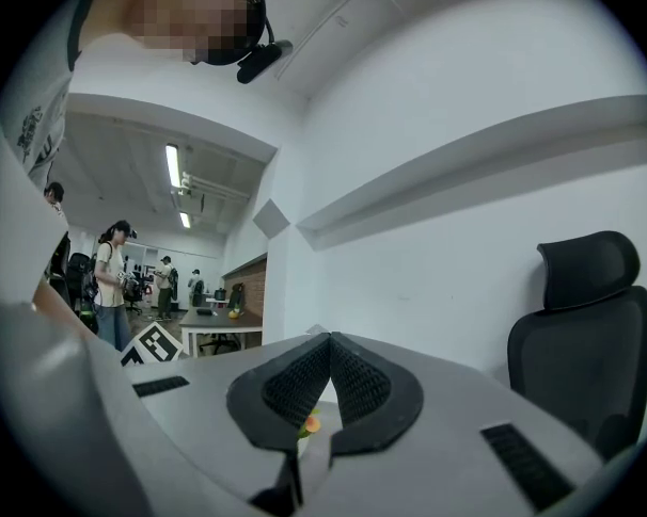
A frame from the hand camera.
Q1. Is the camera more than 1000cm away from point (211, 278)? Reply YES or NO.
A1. NO

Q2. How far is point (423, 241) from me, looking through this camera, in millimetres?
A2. 530mm

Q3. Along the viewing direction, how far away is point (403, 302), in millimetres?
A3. 559mm

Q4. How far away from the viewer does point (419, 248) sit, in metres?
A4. 0.540m

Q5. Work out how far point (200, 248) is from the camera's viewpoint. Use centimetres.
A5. 530.5cm

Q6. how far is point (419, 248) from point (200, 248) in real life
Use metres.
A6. 6.934m

